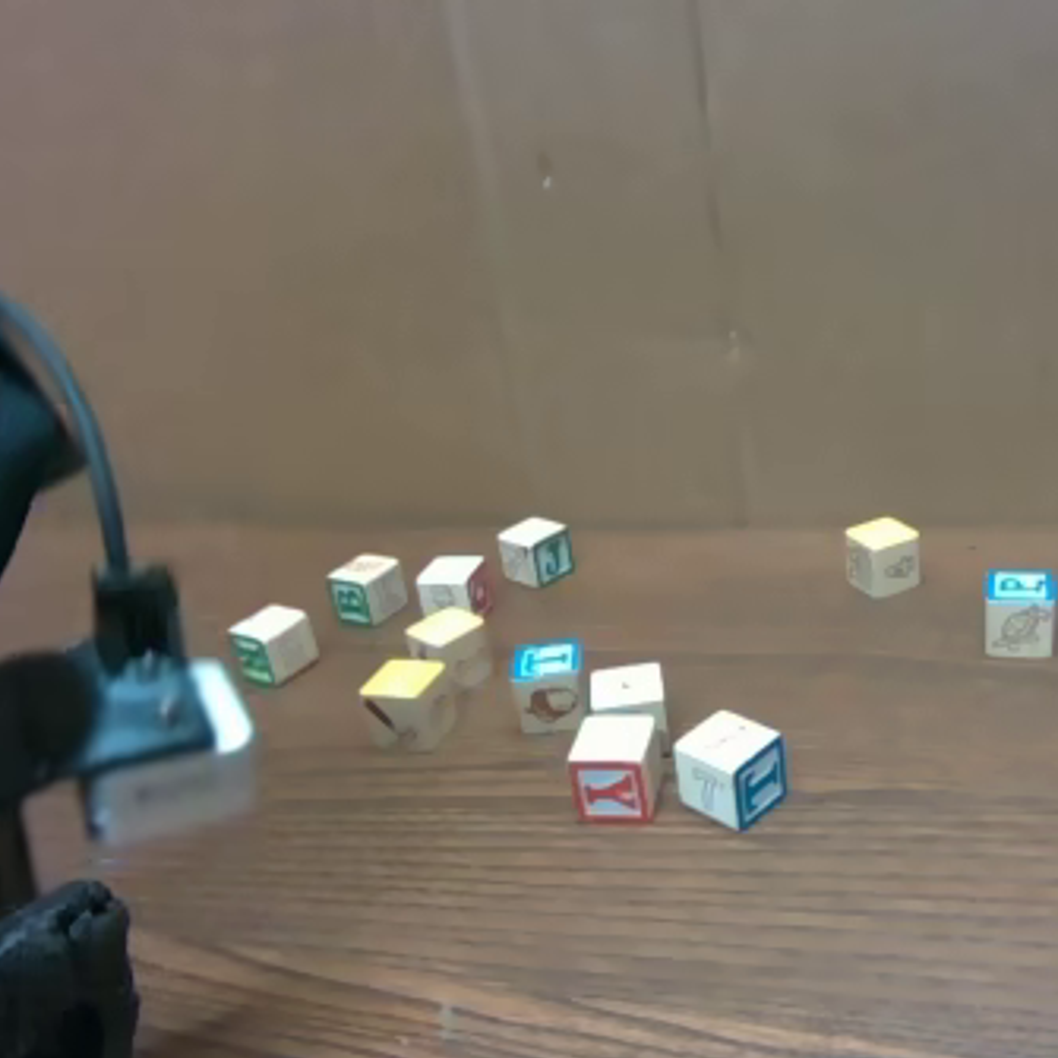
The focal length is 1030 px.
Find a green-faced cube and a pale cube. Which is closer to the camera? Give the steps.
Green-faced cube: at (367, 585), depth ≈ 57.5 cm
Pale cube: at (731, 746), depth ≈ 39.1 cm
Compare the depths: 39.1 < 57.5
Answer: pale cube
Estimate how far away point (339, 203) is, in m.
0.646
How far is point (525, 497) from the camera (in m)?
0.699
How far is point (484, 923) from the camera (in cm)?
36.2
